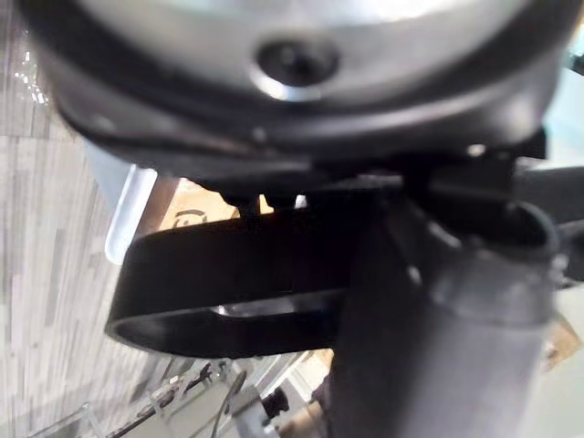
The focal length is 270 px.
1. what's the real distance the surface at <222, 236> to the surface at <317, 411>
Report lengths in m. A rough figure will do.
They're about 0.16 meters apart.
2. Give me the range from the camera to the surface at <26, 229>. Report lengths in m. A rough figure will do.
About 0.86 meters from the camera.
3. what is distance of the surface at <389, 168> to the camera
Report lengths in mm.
Its depth is about 57 millimeters.
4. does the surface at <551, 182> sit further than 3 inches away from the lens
Yes.
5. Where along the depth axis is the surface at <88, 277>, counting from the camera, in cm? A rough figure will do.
The depth is 122 centimeters.
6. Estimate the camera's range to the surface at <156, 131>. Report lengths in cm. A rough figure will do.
Somewhere near 5 centimeters.
